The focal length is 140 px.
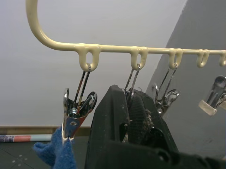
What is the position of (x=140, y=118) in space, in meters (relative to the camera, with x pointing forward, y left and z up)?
(0.071, -0.015, -0.017)

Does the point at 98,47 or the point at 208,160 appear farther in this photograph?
the point at 98,47

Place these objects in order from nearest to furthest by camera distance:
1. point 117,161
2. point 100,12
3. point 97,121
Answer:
point 117,161, point 97,121, point 100,12

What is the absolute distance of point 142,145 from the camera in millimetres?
67

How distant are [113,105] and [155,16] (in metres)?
0.802

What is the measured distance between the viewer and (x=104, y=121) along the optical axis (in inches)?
2.51

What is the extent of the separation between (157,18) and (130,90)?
77.9cm

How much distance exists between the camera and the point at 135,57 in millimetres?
116

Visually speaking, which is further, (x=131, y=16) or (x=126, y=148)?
(x=131, y=16)

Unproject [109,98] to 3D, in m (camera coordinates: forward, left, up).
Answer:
(0.077, 0.002, -0.008)

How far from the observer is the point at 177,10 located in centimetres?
75.0

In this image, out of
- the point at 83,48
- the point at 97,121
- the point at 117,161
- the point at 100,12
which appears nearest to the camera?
the point at 117,161

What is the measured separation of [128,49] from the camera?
0.113m

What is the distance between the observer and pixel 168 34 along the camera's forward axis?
812 millimetres

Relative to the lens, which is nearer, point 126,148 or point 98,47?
point 126,148

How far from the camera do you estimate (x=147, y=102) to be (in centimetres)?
7.8

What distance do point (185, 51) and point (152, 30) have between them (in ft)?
2.267

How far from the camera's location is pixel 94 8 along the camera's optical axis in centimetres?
63.8

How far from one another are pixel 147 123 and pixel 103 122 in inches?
0.83

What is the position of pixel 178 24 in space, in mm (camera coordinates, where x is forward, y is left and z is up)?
(803, -389, 355)

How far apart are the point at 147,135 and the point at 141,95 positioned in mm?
27

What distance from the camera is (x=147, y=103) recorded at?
0.256 ft
